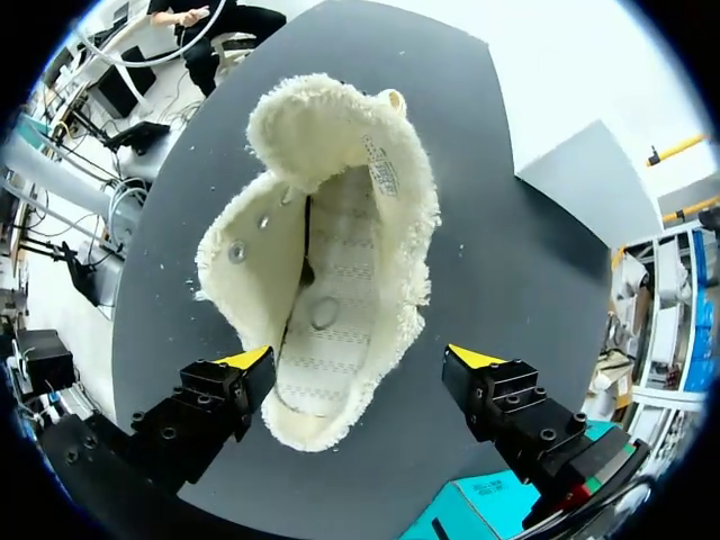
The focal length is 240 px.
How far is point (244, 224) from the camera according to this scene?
0.303ft

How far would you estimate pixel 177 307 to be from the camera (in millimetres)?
161

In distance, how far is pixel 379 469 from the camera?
16.8 centimetres

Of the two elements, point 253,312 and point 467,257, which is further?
point 467,257

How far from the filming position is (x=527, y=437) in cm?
4.0

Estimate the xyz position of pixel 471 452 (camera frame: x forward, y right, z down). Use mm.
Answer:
(181, 125, 208)

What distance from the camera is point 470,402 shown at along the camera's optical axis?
7.7cm

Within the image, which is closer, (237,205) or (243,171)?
(237,205)

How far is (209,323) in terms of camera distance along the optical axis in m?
0.17

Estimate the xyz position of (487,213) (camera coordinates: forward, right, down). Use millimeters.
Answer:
(211, 129, -54)

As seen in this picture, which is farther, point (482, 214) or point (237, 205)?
point (482, 214)

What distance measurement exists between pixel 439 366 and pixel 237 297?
0.557ft

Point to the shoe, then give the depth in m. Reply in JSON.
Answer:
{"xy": [339, 271], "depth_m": 0.177}

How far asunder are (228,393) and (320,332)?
4.14 inches

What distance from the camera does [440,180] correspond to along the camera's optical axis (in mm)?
208

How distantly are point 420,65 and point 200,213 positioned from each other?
32.7 cm

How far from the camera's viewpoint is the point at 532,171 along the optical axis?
20.5cm

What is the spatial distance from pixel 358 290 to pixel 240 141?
18.1cm
